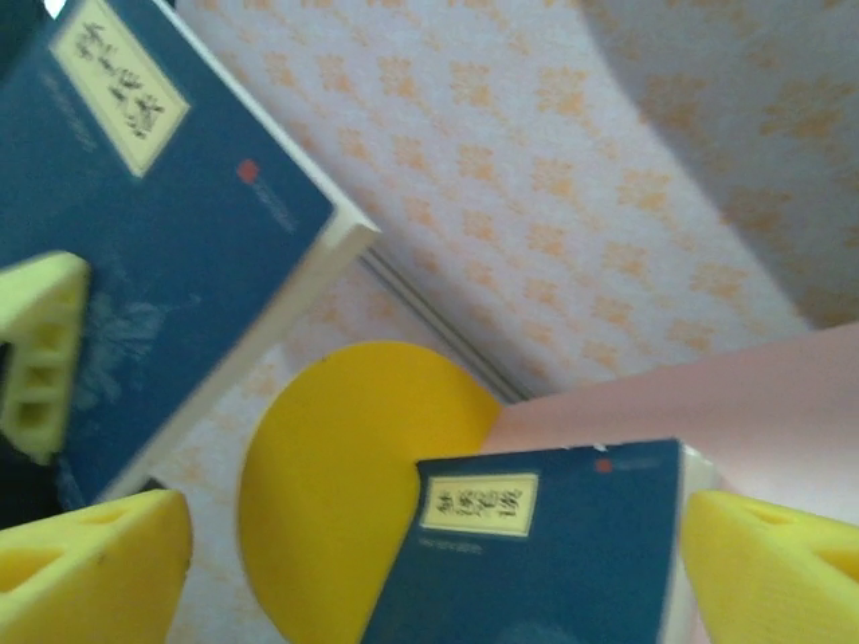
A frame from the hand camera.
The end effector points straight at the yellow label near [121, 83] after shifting 11.0 cm to the left and 6.7 cm up.
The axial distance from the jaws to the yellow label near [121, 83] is 13.1 cm.
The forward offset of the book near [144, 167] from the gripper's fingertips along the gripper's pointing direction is 10.6 cm.
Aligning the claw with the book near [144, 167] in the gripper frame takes 9.6 cm to the left and 4.2 cm up.
